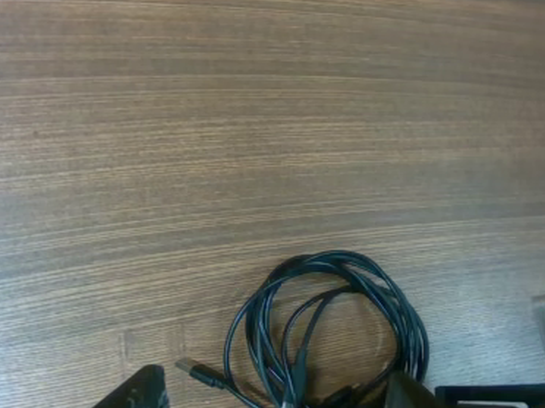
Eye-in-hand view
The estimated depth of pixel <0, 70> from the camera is 33.5 centimeters.
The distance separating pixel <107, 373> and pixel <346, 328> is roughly 16.4 centimeters.
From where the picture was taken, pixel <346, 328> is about 33.9 centimeters away.
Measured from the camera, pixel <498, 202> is 41.1 centimeters away.
